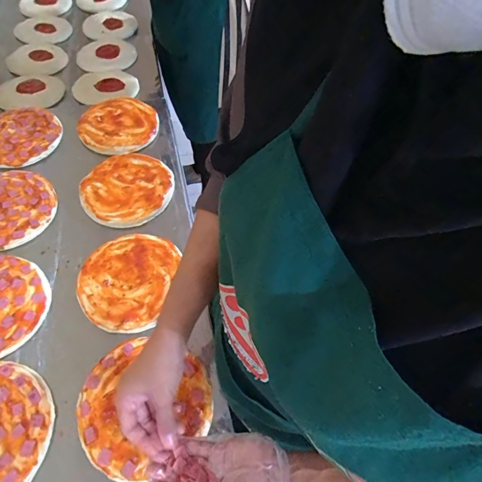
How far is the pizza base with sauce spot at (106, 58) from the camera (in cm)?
115.9
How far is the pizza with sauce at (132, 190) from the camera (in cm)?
74.0
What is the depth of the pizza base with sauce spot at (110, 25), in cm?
129.2
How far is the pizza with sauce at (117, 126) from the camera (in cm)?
84.9
